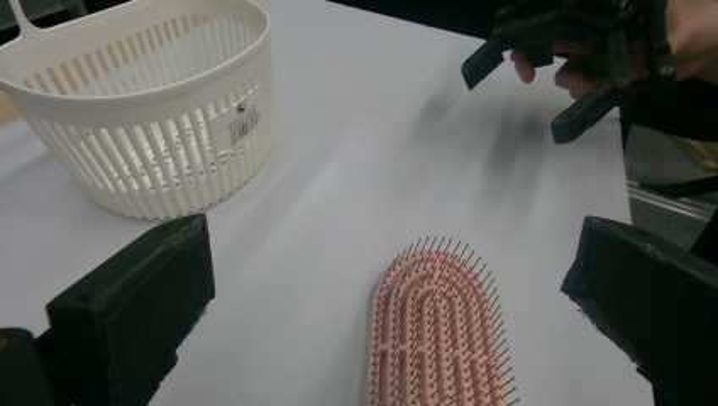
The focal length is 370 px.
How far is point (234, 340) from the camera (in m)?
0.205
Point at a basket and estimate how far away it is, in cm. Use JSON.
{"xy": [141, 105], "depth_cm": 18.3}
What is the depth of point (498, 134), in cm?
35.7
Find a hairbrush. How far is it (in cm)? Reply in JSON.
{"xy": [441, 327], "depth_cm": 20.8}
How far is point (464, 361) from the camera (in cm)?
19.7
